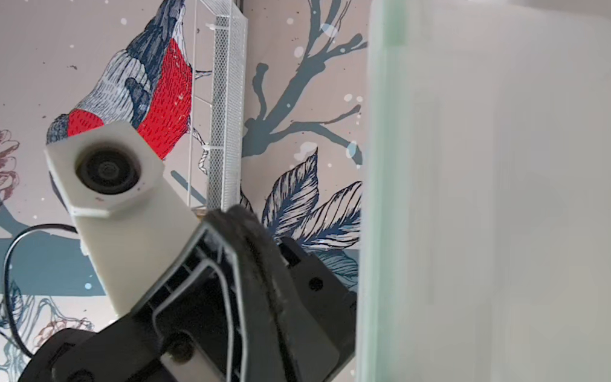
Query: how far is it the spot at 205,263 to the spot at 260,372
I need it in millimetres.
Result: 33
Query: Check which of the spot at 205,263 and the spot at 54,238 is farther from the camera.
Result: spot at 54,238
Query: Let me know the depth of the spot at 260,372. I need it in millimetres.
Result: 122
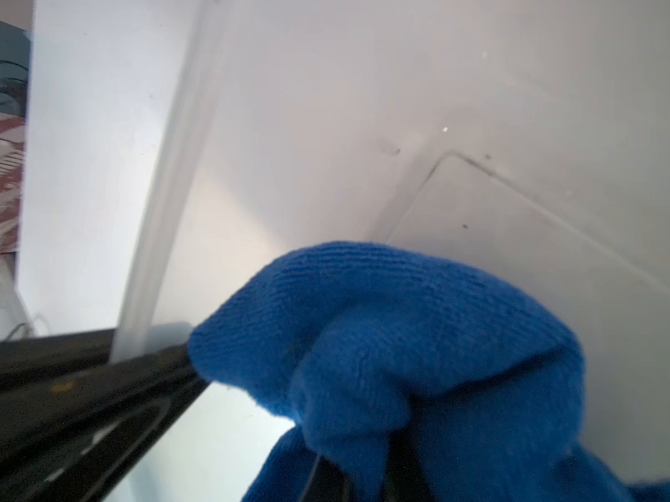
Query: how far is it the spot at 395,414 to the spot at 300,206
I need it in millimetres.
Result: 81
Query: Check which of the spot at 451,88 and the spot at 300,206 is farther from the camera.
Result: spot at 300,206
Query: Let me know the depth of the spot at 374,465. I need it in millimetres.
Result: 64
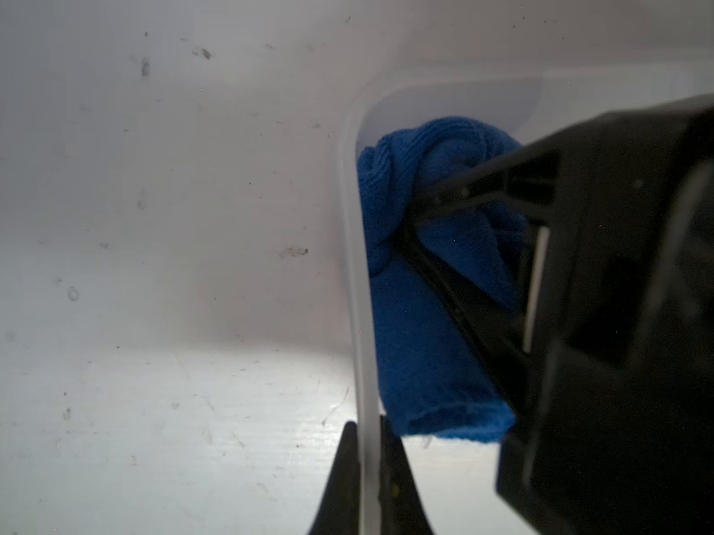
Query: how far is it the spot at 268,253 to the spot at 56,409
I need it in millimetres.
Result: 110
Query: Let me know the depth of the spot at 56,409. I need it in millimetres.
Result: 132
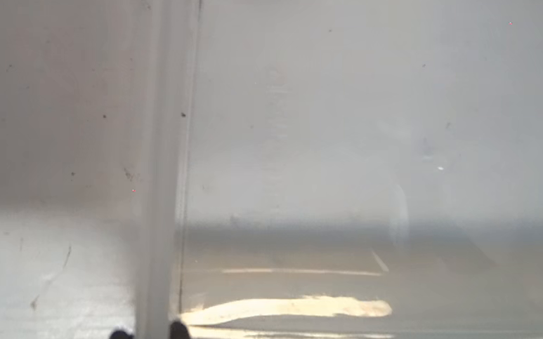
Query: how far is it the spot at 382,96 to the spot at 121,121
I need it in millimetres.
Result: 77
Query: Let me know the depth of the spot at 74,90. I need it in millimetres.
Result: 123
